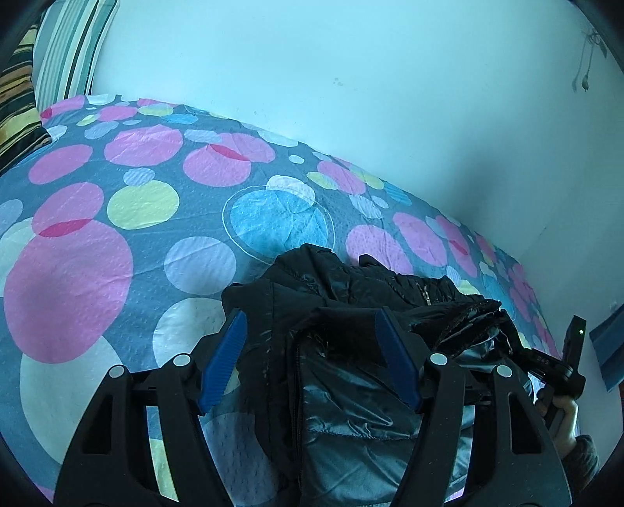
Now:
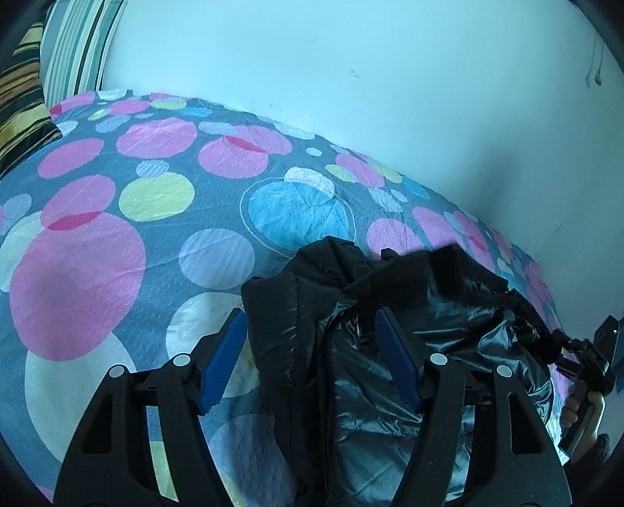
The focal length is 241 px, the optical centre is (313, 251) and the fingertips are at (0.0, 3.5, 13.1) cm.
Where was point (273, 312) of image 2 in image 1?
[251, 316]
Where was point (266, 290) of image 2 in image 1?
[245, 296]
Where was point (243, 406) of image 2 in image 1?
[226, 405]
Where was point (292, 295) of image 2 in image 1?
[268, 300]
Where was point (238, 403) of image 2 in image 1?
[221, 402]
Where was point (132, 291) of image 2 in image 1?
[120, 296]
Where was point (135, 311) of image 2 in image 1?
[124, 315]
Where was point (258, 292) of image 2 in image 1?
[237, 297]
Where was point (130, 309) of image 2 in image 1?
[119, 314]
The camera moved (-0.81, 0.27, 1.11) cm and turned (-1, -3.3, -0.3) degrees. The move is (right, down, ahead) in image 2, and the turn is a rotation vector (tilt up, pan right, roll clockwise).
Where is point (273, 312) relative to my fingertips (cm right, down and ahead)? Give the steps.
In image 1: (251, 316)
Lens distortion: small
With the camera's turn undone = (251, 316) rotated by (1, 3.3, 0.3) degrees = (266, 310)
Parallax in x = 266 - 273 = -7 px, too small to triangulate
Depth by eye: about 15.1 cm
Right of the camera = (x - centre x) * depth / focal length = (273 - 313) * 15.1 / 241 = -2.5 cm
Down from the camera = (y - centre y) * depth / focal length = (312 - 251) * 15.1 / 241 = 3.8 cm
Offset = (right, down, depth) - fingertips = (-2.5, 3.8, 15.1) - (0.0, 3.5, 13.1) = (-2.5, 0.3, 2.0) cm
Would the fingertips close on that exact spot? no
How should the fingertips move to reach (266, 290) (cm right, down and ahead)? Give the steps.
In image 1: (245, 296)
Lens distortion: small
With the camera's turn undone = (245, 296) rotated by (1, 3.3, 0.3) degrees = (260, 291)
Parallax in x = 260 - 266 = -6 px, too small to triangulate
Depth by eye: about 16.1 cm
Right of the camera = (x - centre x) * depth / focal length = (266 - 313) * 16.1 / 241 = -3.1 cm
Down from the camera = (y - centre y) * depth / focal length = (290 - 251) * 16.1 / 241 = 2.6 cm
Offset = (right, down, depth) - fingertips = (-3.1, 2.6, 16.1) - (0.0, 3.5, 13.1) = (-3.1, -0.9, 3.0) cm
Would the fingertips close on that exact spot? no
